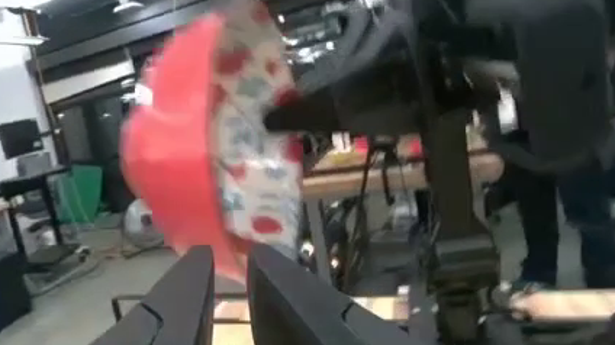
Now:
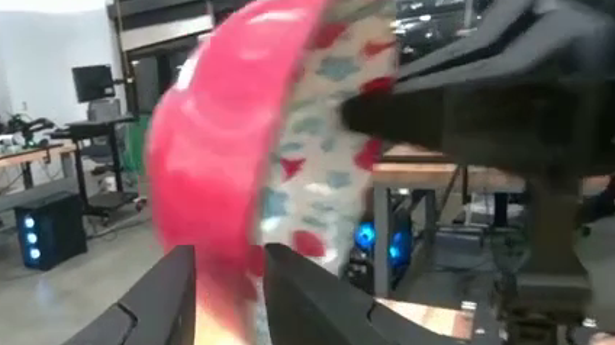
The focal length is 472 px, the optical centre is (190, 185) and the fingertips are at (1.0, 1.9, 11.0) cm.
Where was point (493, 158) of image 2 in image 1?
[378, 128]
